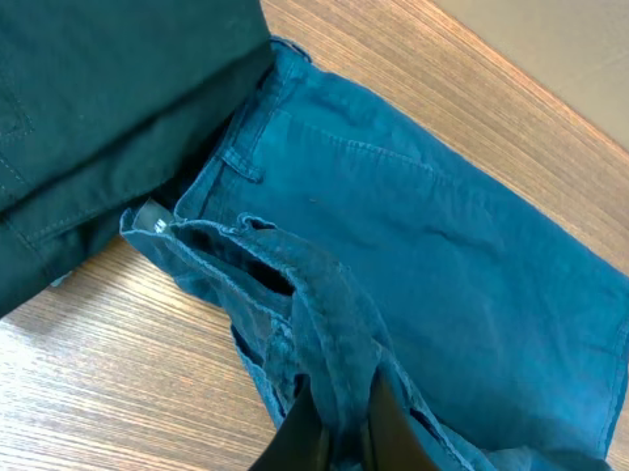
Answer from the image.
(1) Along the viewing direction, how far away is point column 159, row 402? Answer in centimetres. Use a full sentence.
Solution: The distance from the camera to point column 159, row 402 comes out to 28.3 cm.
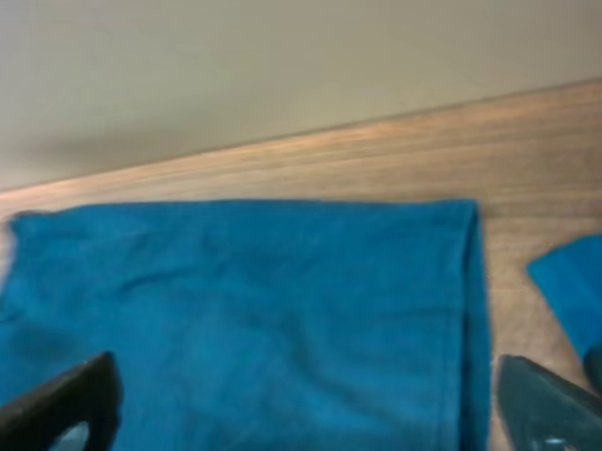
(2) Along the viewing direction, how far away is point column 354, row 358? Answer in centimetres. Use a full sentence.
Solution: The distance from the camera to point column 354, row 358 comes out to 29.5 cm.
